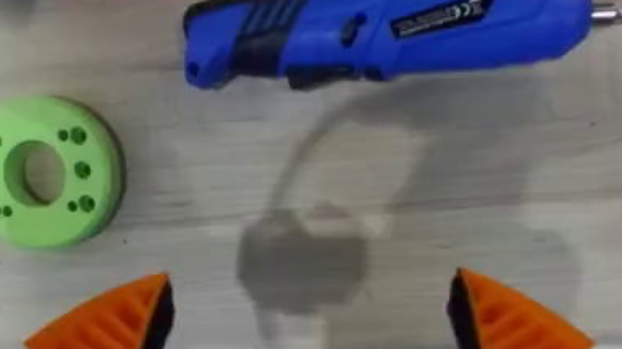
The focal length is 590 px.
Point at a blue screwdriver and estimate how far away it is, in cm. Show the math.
Pixel: (385, 28)
Edge pixels: (184, 46), (592, 2)
Size in pixels = sqrt((592 - 184)^2 + (46 - 2)^2) = 410 px
True size: about 20.0 cm
Distance = focal length * true size / size in pixels = 590 * 20.0 / 410 = 28.8 cm
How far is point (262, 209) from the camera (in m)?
0.349
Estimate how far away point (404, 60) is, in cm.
29.4
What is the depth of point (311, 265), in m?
0.351
